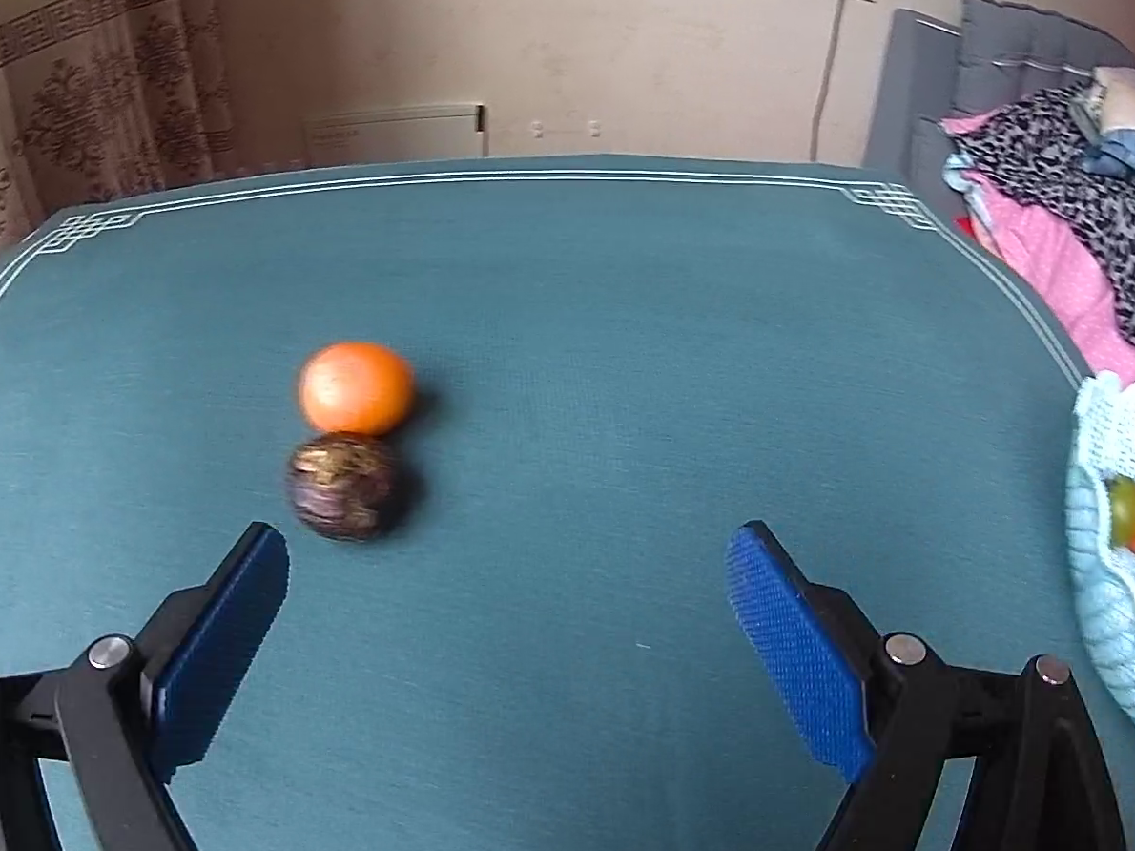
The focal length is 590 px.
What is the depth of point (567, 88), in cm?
125.0
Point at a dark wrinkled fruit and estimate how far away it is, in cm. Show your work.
Location: (341, 478)
Opposite edges: (286, 487), (400, 487)
Size in the image = 400 - 286 = 114 px
Physical size ~ 3.9 cm
Distance = focal length * physical size / size in the image = 590 * 3.9 / 114 = 20.2 cm
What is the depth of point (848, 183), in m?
0.420
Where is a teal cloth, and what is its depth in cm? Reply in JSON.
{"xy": [505, 745], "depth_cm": 14.5}
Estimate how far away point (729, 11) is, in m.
1.137
